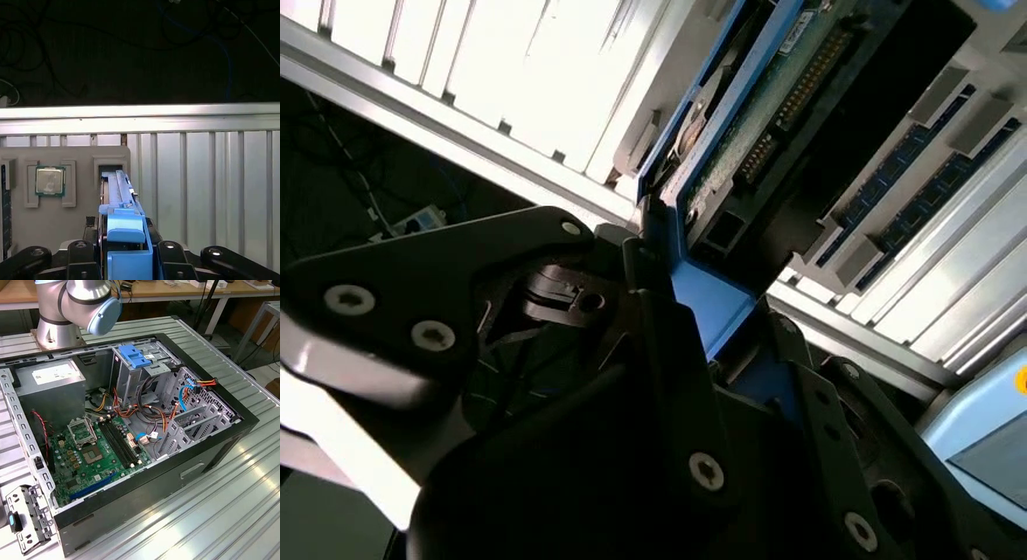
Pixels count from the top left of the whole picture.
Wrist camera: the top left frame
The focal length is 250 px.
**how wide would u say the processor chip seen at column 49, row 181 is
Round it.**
4 cm

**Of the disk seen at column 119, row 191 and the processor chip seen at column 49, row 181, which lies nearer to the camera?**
the disk

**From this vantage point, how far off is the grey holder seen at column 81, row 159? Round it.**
32 cm

